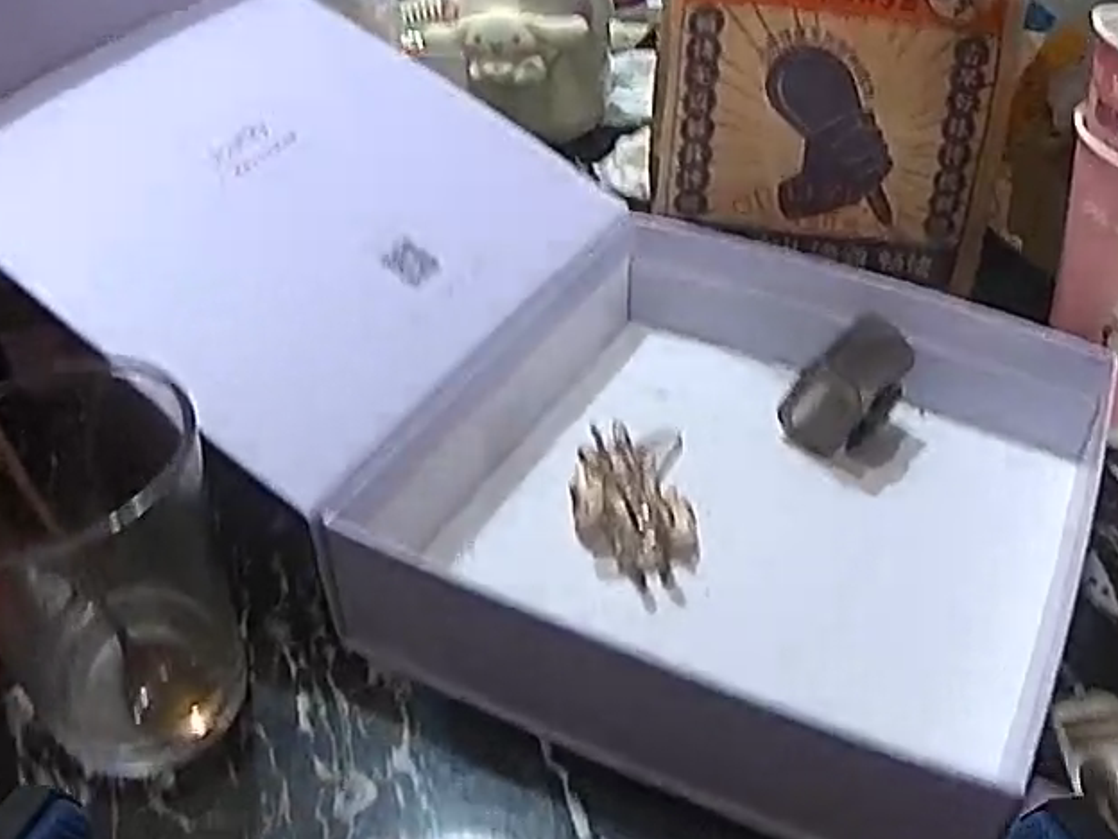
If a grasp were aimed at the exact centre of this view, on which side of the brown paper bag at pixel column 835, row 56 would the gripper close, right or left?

Left.

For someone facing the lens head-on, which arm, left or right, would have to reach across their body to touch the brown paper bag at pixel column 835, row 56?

Right.

